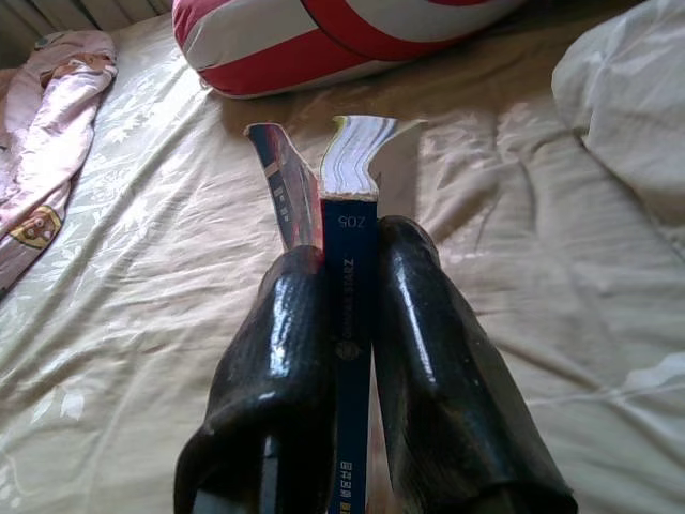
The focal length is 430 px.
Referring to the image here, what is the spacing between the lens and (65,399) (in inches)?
17.06

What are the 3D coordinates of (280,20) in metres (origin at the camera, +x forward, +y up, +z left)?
(0.575, 0.314, 0.076)

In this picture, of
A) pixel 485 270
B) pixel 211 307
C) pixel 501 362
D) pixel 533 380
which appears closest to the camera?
pixel 501 362

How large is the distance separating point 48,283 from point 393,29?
0.571 meters

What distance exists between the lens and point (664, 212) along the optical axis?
0.322 metres

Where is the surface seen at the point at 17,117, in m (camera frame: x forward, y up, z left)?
(0.940, 0.300, 0.702)

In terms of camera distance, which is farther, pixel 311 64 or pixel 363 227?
pixel 311 64

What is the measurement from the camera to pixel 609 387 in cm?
27.4

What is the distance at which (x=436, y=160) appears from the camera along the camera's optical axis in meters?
0.487

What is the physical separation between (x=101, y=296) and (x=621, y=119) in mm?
579

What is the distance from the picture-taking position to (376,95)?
0.608 m

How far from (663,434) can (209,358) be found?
351 mm

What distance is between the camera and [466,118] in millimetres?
518

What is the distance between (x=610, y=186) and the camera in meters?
0.384

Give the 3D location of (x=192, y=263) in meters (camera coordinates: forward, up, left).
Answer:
(0.510, -0.013, 0.173)

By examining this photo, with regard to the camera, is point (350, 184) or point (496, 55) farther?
point (496, 55)

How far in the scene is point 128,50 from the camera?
114.1 cm

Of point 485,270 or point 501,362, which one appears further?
point 485,270

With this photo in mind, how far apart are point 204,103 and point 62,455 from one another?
0.605m

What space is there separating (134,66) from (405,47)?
76.5 cm

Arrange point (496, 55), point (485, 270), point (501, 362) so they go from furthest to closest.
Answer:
point (496, 55)
point (485, 270)
point (501, 362)

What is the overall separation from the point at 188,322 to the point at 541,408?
13.16 inches

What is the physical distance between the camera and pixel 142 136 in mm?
783
